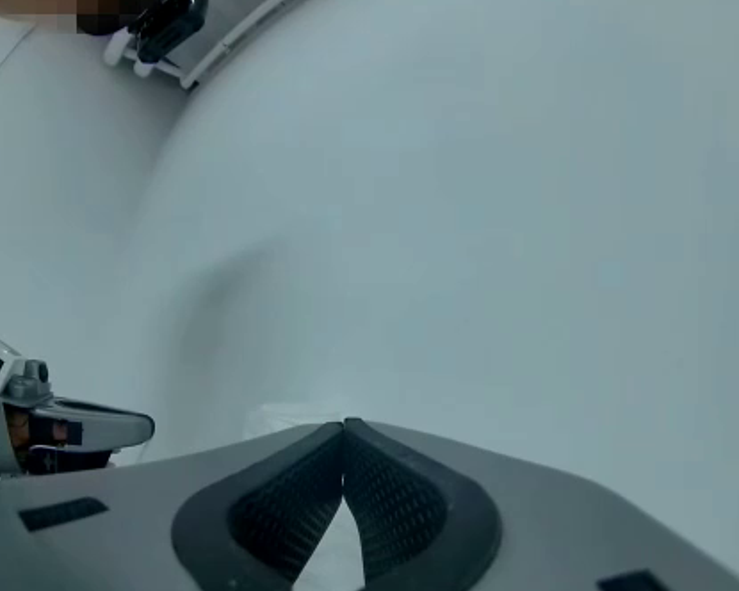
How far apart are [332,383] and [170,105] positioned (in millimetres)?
1683

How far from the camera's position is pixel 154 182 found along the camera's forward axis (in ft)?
2.587

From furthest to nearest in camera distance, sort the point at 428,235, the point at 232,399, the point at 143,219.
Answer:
the point at 143,219, the point at 232,399, the point at 428,235

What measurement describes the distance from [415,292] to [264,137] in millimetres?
402

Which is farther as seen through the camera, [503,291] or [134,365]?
[134,365]

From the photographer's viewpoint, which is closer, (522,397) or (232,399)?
(522,397)

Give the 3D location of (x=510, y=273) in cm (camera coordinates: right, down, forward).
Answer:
(9.7, -1.5, 17.6)

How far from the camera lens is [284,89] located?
435 millimetres

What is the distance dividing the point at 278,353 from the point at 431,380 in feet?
0.505

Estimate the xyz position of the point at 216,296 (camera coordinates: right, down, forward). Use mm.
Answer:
(-215, 2, 342)

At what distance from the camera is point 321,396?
0.221m

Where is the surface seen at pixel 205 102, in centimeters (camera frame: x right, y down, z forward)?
(-61.5, -74.7, 78.0)

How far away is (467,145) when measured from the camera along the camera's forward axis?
21.6 cm

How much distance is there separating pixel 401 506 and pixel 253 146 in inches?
20.67

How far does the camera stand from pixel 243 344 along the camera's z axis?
289 millimetres

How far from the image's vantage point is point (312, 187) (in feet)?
0.984

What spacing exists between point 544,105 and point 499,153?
70mm

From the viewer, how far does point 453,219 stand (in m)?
0.206

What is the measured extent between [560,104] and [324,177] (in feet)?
0.822

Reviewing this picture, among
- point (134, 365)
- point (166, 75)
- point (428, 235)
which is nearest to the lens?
point (428, 235)

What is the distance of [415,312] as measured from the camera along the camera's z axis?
0.202 meters

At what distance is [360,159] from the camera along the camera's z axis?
27.4cm
